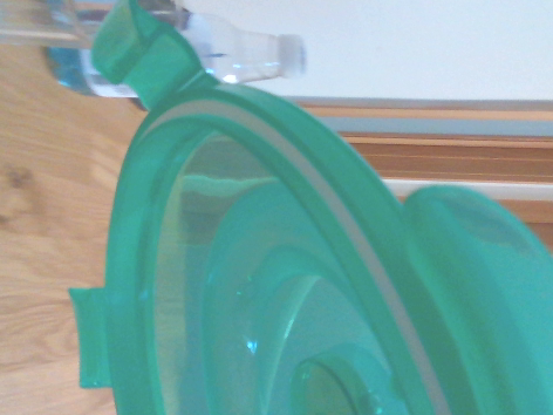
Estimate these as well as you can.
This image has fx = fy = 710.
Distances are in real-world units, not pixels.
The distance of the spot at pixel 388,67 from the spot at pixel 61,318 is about 67.6 cm.
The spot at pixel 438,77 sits 110.5 cm from the camera.
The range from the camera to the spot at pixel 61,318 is 59.7 cm.
